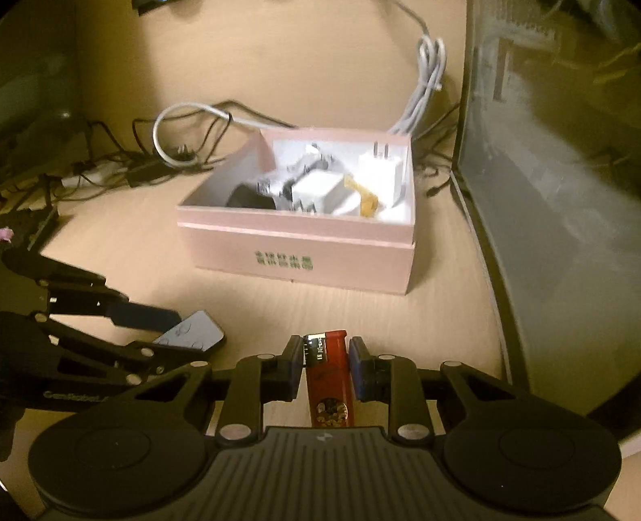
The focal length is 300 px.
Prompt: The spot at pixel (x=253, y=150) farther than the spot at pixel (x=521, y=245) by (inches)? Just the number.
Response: 7

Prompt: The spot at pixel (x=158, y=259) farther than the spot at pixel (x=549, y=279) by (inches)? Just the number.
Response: 5

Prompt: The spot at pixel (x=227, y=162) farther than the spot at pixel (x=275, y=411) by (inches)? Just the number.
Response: 6

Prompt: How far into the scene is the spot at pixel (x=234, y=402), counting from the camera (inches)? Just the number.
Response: 3

